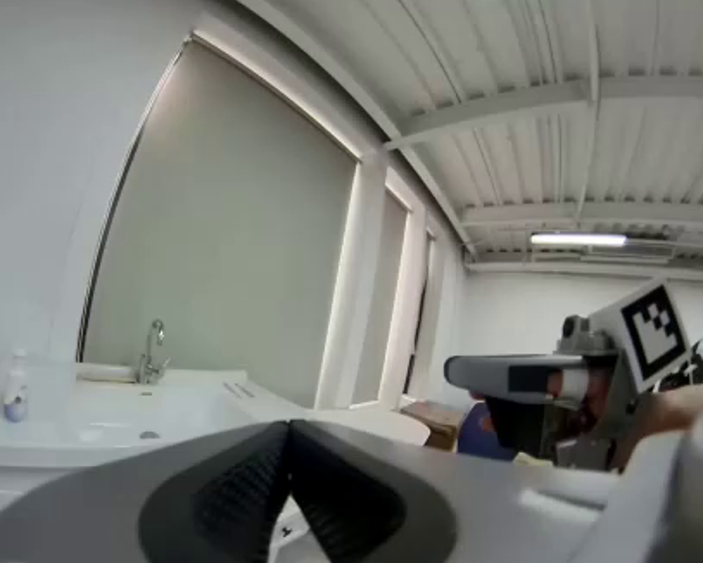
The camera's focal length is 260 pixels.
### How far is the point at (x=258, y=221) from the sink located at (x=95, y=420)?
121.1 cm.

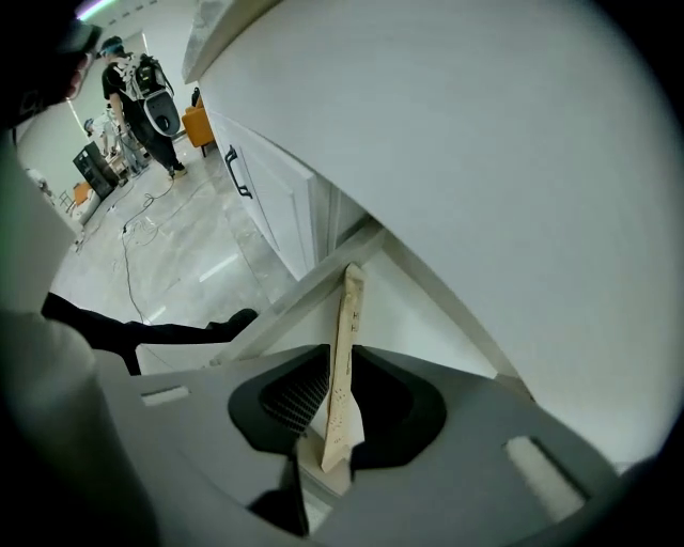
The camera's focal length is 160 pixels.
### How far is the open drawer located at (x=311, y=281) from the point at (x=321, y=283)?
0.9 cm.

